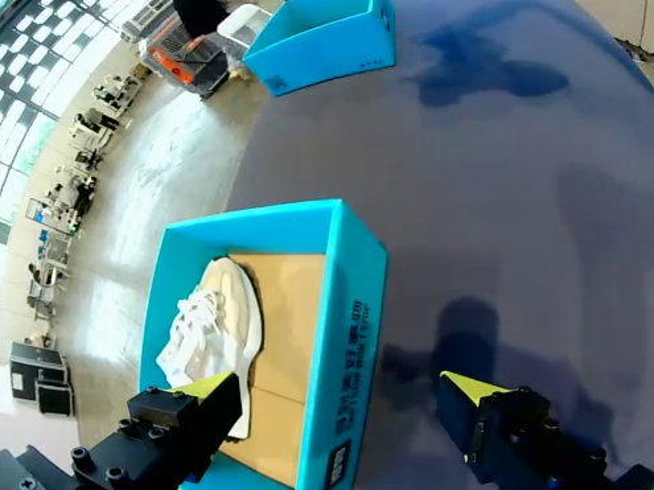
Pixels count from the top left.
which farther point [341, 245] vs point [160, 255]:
point [160, 255]
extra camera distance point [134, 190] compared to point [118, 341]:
88 cm
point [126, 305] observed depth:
222 cm
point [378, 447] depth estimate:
27 cm
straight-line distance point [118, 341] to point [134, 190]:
194 cm
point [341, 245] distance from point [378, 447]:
25 cm
